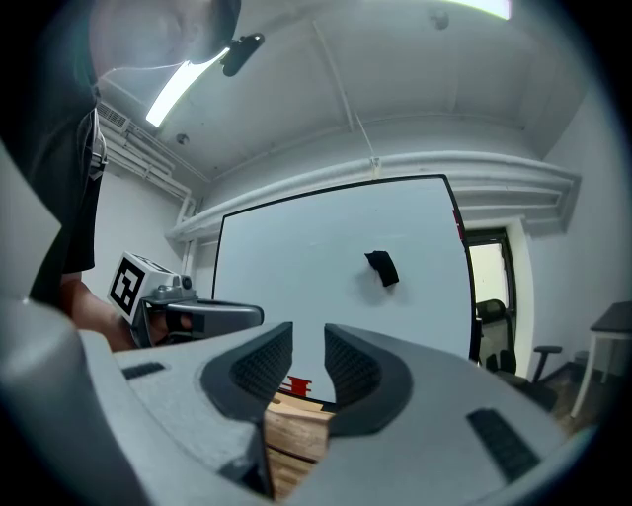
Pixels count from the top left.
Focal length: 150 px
- Camera-to-black eraser at (381, 267) range? Give it in centimetres. Round it. Leave out the unit.
= 48
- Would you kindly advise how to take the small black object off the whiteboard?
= Please grip it gently by its sides and pull it straight away from the board so that the surface isn't scratched.
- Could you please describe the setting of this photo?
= It is an indoor room with white walls, pipes along the ceiling and bright overhead lights.
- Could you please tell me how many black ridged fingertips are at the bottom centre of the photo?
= Two fingertips
- Tell me the distance from the viewpoint to the whiteboard at (296, 267). Give it in centimetres. Round it. Leave out the unit.
= 62
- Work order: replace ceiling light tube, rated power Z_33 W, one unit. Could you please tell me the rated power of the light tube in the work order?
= Z_33 W
